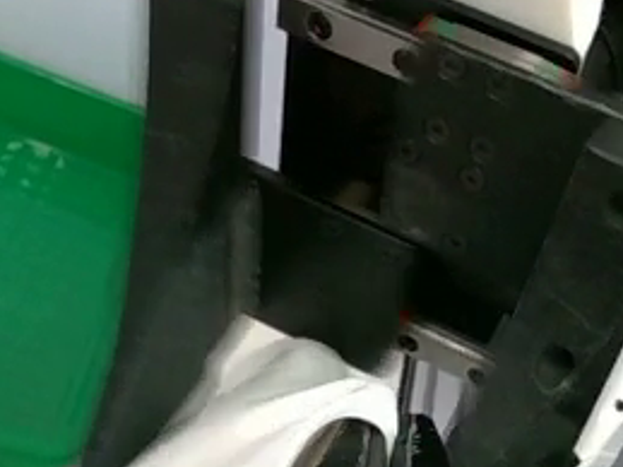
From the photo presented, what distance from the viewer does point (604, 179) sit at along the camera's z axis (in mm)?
161

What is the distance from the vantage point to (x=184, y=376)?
8.50 inches

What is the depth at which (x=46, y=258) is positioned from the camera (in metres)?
0.716

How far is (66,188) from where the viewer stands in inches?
30.87

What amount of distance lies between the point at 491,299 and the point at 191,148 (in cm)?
7.2

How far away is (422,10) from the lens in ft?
0.622

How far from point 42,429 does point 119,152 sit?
0.285 metres

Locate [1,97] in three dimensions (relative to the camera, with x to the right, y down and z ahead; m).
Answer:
(-0.242, -0.106, 0.794)

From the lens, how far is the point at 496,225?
19.5 centimetres

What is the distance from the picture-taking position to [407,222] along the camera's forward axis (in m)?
0.207

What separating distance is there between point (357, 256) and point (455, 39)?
59mm

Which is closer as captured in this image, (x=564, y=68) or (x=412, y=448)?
(x=412, y=448)

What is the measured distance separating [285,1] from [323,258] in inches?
2.35

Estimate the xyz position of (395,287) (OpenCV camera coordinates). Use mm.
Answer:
(20, 13, 216)

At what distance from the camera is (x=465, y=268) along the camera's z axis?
20.6 centimetres

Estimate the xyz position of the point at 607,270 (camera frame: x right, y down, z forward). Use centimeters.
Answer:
(5.4, 0.7, 16.8)

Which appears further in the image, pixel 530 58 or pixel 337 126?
pixel 337 126

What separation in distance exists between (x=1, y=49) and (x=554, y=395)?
71.4 centimetres

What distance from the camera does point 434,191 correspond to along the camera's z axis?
0.652 ft

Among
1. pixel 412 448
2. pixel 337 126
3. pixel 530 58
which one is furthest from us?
pixel 337 126

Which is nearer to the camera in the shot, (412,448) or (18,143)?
(412,448)

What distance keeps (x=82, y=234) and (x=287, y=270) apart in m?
0.545

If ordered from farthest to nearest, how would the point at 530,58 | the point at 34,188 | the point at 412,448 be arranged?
the point at 34,188 > the point at 530,58 > the point at 412,448
